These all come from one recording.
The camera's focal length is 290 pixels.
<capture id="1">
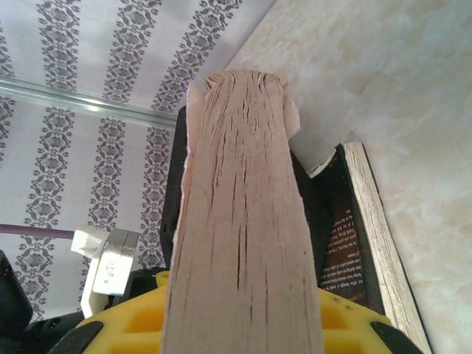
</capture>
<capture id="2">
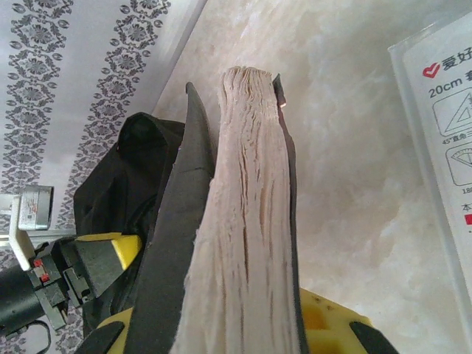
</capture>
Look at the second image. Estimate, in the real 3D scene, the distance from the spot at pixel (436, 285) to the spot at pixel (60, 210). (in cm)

88 centimetres

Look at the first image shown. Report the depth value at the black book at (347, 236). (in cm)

29 centimetres

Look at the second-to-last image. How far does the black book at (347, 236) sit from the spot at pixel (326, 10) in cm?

30 centimetres

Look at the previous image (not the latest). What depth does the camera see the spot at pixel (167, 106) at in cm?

86 centimetres

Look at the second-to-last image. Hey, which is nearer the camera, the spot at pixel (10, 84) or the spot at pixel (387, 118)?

the spot at pixel (387, 118)

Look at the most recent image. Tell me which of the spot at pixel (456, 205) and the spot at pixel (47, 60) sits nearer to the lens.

the spot at pixel (456, 205)

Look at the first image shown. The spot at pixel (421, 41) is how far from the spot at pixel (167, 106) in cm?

71 centimetres

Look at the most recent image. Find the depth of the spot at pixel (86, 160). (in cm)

69 centimetres

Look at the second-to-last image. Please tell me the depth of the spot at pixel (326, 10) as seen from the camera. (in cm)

39 centimetres

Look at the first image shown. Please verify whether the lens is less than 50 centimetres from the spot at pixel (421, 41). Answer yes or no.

yes

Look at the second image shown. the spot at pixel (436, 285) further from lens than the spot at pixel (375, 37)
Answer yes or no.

no

